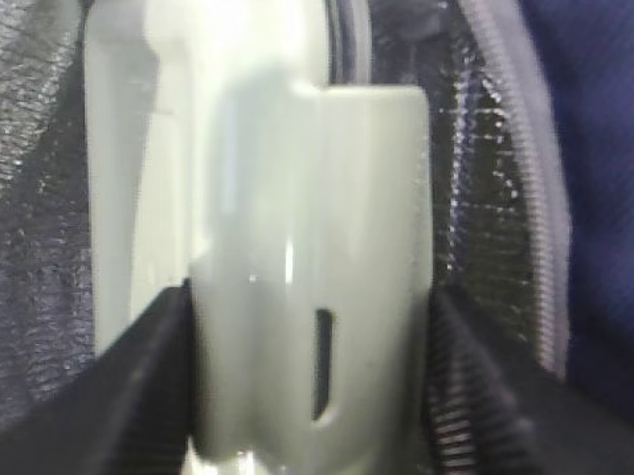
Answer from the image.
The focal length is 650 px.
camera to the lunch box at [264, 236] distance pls 101 millimetres.
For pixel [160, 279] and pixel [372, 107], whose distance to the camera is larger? Pixel [160, 279].
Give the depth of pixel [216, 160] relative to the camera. 102 millimetres.
